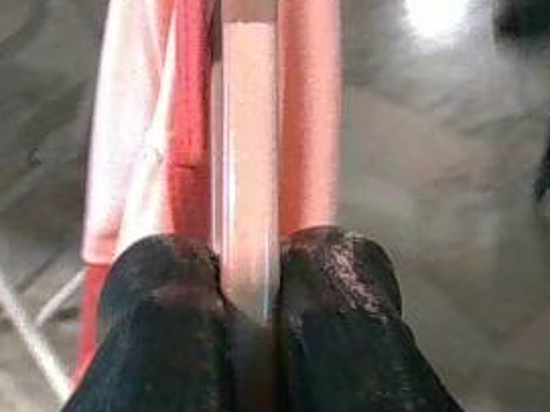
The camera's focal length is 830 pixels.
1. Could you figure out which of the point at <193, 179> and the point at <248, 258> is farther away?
The point at <193, 179> is deeper.
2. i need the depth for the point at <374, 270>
8 centimeters or so.
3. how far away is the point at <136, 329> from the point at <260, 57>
Looks like 3 centimeters.
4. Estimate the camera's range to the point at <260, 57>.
The depth is 9 centimeters.
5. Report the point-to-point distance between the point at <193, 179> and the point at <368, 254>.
Somewhere around 3 centimeters.
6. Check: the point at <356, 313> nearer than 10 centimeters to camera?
yep
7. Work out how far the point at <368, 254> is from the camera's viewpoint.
The depth is 9 centimeters.
